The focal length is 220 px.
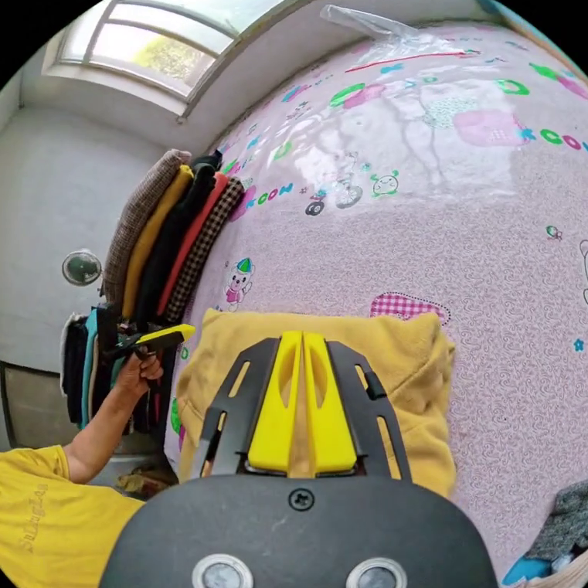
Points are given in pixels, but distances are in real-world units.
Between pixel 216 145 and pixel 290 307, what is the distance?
1.960 metres

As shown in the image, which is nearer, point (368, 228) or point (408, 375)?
point (408, 375)

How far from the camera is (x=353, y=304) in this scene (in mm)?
324

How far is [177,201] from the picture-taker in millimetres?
626

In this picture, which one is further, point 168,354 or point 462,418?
point 168,354

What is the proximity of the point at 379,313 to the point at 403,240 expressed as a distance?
11.8cm

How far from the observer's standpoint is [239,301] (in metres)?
0.537

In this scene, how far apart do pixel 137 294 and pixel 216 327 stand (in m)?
0.521

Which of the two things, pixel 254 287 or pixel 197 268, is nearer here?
pixel 254 287

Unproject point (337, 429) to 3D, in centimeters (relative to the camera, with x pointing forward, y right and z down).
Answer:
(6.1, 1.5, 4.4)

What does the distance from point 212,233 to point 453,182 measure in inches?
28.45

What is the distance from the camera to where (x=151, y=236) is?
0.634 metres

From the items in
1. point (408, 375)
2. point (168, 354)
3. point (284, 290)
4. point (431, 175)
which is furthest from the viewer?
point (168, 354)

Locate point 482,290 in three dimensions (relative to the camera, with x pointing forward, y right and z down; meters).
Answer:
(0.206, 0.229, -0.015)

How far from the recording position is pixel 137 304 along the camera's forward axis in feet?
2.289

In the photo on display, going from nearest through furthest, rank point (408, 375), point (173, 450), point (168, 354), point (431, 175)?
point (408, 375), point (431, 175), point (173, 450), point (168, 354)

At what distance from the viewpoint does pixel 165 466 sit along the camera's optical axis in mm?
1746

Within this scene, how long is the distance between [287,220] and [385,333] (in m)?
0.394

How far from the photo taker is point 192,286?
78.6 centimetres

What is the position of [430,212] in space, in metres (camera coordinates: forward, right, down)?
(0.283, 0.204, -0.130)

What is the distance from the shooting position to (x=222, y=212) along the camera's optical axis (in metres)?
0.734

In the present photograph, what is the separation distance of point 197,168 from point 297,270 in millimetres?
521

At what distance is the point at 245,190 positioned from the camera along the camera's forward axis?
77.2cm
